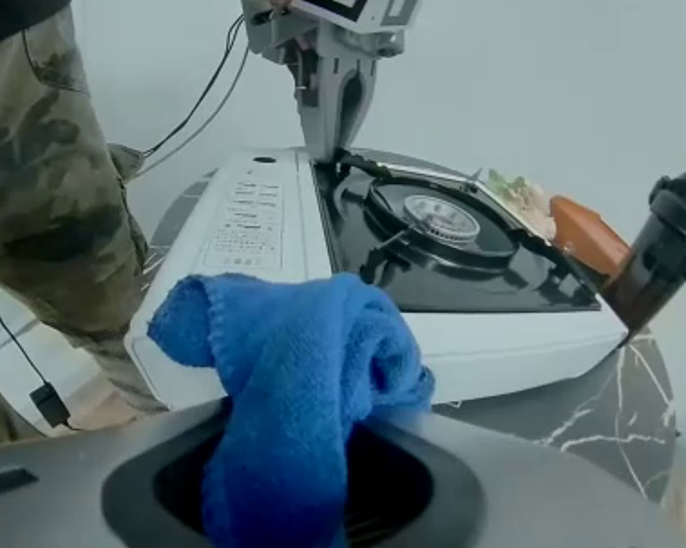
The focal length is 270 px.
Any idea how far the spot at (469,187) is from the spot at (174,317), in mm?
about 341 millimetres

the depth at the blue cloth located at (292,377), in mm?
about 74 millimetres

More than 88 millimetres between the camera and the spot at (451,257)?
yes

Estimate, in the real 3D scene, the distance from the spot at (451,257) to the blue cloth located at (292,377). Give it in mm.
about 138 millimetres

